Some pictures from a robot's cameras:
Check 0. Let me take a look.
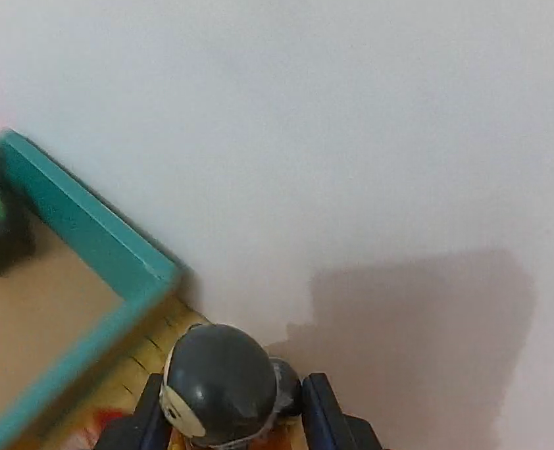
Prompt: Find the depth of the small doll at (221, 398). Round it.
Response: 8 cm

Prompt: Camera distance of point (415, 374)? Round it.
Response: 18 cm

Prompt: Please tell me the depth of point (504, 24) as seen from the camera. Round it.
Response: 9 cm

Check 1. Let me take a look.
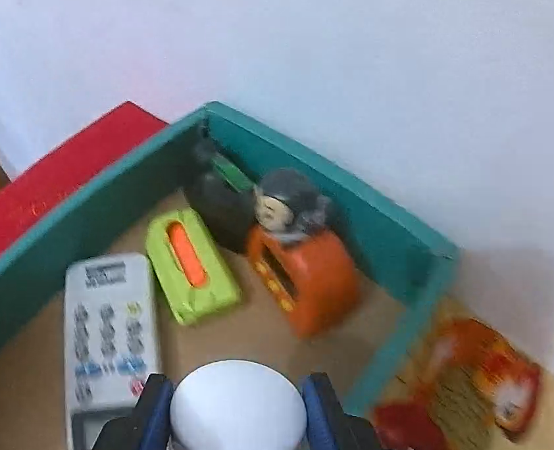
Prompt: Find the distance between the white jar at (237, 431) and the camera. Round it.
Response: 9 cm

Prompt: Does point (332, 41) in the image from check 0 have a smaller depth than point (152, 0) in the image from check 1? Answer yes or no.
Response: yes

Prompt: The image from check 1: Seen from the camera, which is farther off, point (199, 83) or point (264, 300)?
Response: point (199, 83)

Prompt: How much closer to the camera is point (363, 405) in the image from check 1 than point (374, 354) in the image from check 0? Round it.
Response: 3 cm

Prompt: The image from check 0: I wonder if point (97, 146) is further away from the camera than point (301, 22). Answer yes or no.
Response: yes

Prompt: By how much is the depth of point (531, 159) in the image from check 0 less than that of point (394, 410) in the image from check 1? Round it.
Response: 9 cm

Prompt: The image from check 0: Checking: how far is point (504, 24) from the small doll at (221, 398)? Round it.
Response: 12 cm

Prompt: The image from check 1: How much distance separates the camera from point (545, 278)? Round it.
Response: 18 cm

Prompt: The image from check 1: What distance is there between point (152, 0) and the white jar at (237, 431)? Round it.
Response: 27 cm

